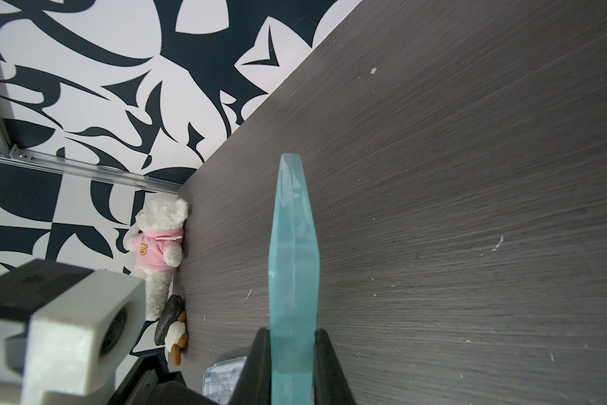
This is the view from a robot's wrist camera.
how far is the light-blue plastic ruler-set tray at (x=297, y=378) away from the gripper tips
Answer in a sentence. The distance separating the light-blue plastic ruler-set tray from the fingertips is 1.9 cm.
